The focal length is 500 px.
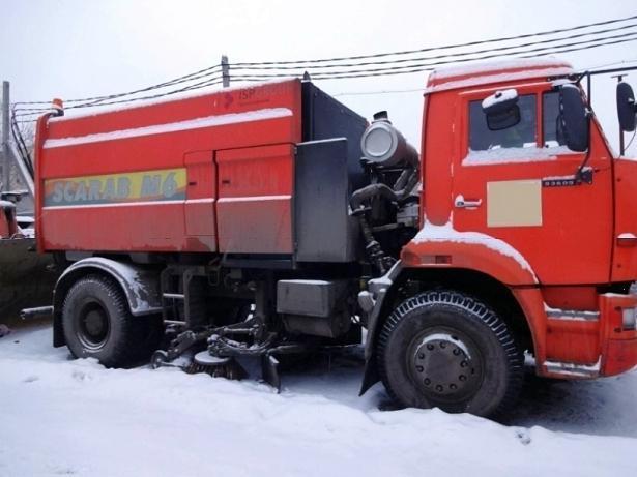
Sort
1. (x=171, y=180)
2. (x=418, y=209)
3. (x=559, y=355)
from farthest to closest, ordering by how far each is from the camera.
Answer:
(x=171, y=180) → (x=418, y=209) → (x=559, y=355)

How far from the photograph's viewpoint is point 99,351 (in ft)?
17.7

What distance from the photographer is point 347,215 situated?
412 centimetres

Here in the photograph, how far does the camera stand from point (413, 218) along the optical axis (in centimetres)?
422

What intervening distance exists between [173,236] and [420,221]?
8.07ft

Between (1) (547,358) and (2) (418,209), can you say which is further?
(2) (418,209)

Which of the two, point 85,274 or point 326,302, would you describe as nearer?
point 326,302

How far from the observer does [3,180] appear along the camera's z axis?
20391 mm

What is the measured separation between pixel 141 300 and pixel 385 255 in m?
2.60

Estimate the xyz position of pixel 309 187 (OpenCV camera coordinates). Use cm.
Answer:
(-8, -44, 427)

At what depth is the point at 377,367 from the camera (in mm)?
4004

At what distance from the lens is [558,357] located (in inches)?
133

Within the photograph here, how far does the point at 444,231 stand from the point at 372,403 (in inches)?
63.2

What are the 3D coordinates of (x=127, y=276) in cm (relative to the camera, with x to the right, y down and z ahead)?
(-200, 40, 521)

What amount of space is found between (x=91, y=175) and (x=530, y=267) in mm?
4479

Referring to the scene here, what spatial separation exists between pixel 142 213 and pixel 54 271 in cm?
268

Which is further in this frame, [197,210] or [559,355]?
[197,210]

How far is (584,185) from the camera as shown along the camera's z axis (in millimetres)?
3291

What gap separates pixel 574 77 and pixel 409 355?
7.43 ft

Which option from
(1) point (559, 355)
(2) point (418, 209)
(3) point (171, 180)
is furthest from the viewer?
(3) point (171, 180)

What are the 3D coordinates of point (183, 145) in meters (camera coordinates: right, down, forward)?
(-1.30, -0.90, 4.80)

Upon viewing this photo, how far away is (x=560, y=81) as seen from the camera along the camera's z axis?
3.37 metres

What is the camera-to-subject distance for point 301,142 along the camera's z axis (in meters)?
4.37
